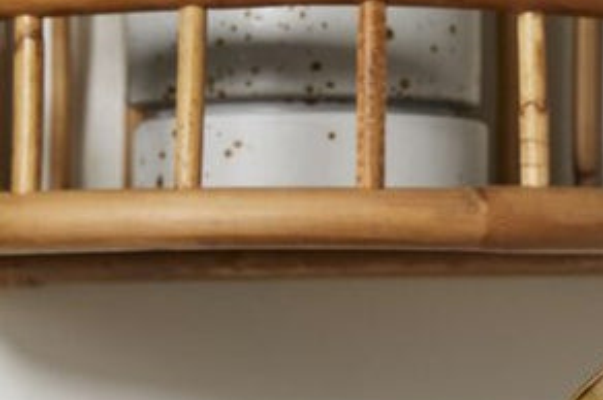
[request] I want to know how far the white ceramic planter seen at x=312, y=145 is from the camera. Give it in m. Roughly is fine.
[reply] 1.7 metres.
